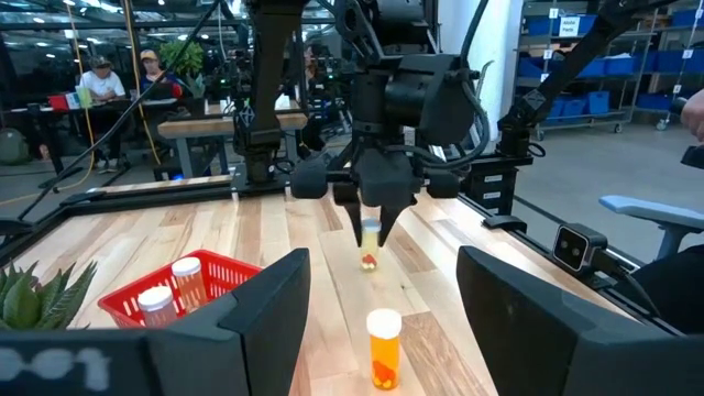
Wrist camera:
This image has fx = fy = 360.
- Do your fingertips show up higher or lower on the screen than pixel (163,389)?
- higher
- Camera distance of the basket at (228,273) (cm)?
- 38.4cm
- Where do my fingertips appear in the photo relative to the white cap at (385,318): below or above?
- above
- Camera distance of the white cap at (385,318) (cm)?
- 27.4cm
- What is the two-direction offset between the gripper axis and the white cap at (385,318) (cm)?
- right 1.3cm; down 12.3cm
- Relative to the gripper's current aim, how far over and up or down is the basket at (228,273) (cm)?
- left 14.8cm; down 14.8cm
